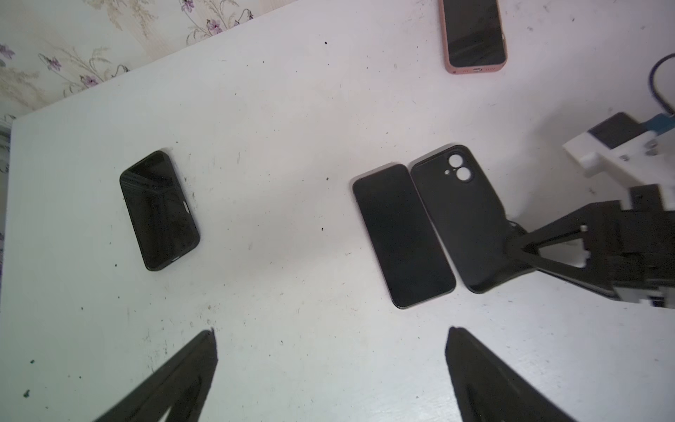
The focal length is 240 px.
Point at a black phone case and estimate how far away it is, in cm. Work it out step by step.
Pixel: (465, 208)
Edge pixels: (439, 235), (501, 203)
Apparent span = √((501 − 439)² + (235 − 203)²) = 70 px
Actual span ≈ 7.8 cm
Depth = focal length × actual span ÷ apparent span = 240 × 7.8 ÷ 70 = 26.7 cm
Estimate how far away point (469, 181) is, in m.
0.279
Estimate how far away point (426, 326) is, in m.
0.251
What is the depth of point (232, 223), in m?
0.308
